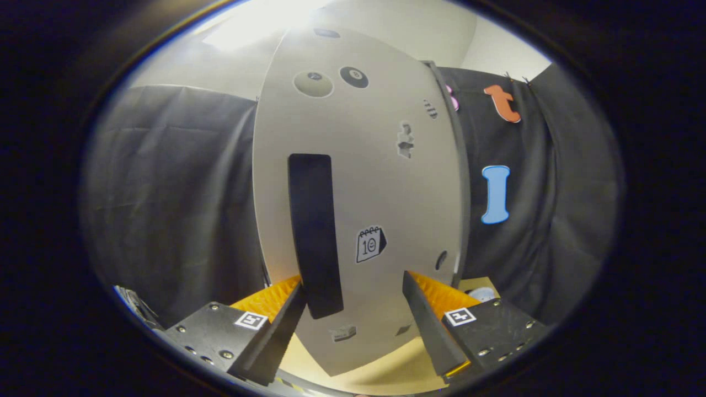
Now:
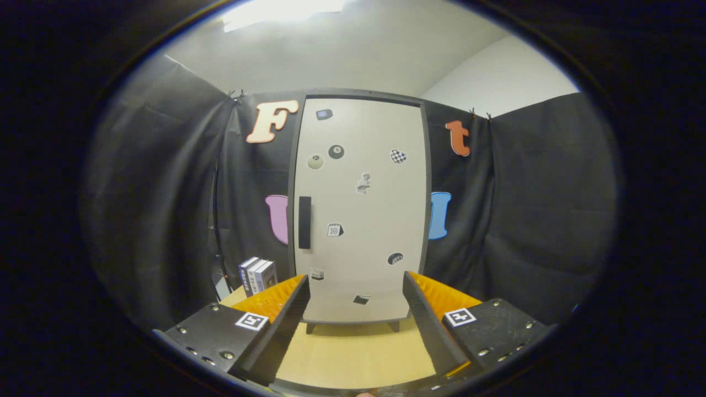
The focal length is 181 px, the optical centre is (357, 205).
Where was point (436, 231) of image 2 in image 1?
[495, 213]
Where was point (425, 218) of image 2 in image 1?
[461, 199]
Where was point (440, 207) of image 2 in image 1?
[498, 184]
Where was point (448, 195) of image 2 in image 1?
[505, 169]
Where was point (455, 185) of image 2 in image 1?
[513, 157]
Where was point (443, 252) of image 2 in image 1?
[503, 239]
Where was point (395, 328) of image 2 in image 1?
hidden
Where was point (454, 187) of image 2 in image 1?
[512, 159]
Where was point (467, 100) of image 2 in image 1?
[500, 66]
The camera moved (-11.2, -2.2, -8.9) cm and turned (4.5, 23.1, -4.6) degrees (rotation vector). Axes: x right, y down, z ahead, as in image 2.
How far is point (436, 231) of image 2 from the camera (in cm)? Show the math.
Same point in image 1: (495, 213)
Lens distortion: too large to triangulate
Estimated depth ≈ 98.2 cm
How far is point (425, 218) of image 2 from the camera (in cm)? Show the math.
Same point in image 1: (461, 199)
Lens distortion: too large to triangulate
Estimated depth ≈ 45.8 cm
